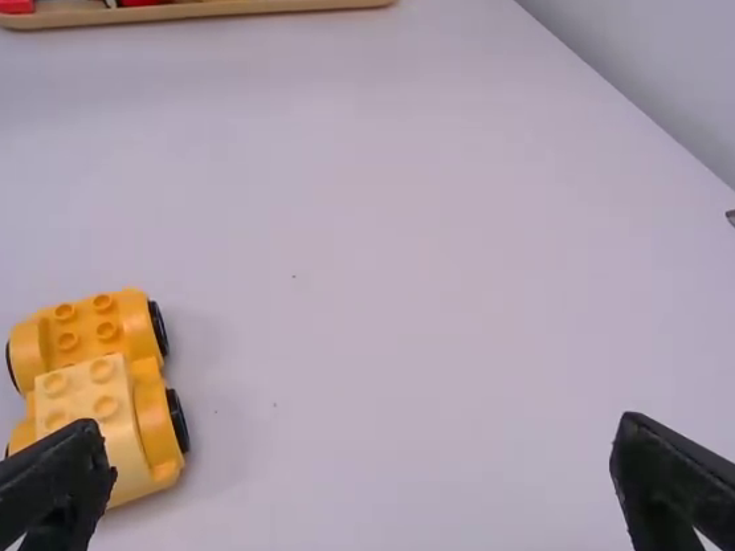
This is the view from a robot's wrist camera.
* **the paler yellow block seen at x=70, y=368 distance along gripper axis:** 8.7 centimetres
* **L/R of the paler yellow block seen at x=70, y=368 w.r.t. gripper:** Left
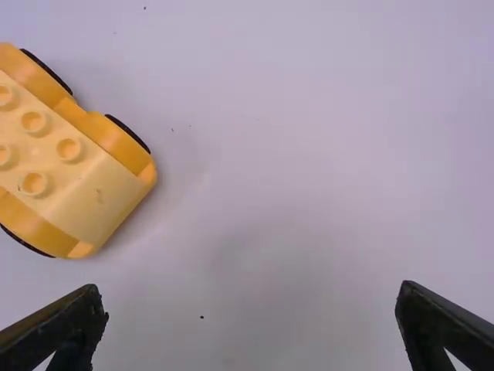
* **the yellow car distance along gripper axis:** 3.3 centimetres
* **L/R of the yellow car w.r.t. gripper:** Left
